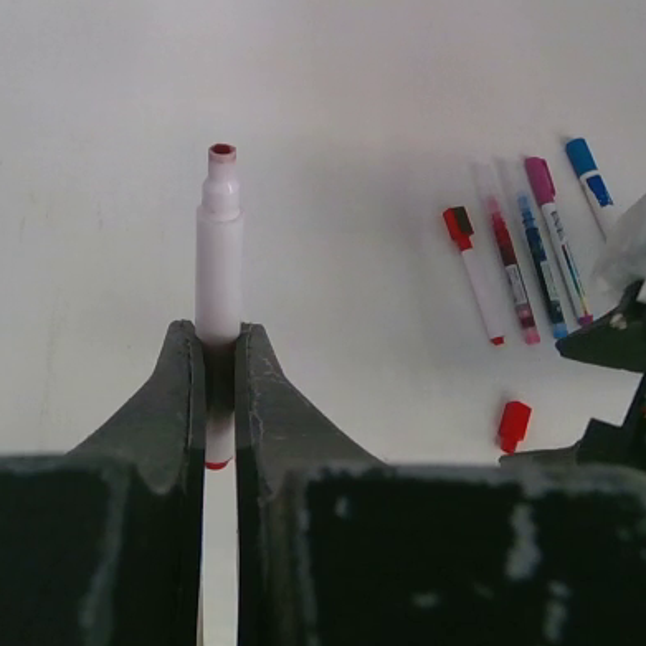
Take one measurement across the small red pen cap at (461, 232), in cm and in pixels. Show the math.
Actual span ≈ 3.1 cm
Edge pixels: (453, 207), (466, 248)
Apparent span = √((466 - 453)² + (248 - 207)²) = 43 px
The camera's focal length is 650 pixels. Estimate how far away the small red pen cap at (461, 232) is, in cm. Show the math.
Distance = focal length · actual span / apparent span = 650 · 3.1 / 43 = 46.9 cm
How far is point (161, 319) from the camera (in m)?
0.406
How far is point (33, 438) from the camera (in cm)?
36.4
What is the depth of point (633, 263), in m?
0.231
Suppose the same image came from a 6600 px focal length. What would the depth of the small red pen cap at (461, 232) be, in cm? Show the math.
Distance = focal length · actual span / apparent span = 6600 · 3.1 / 43 = 475.8 cm
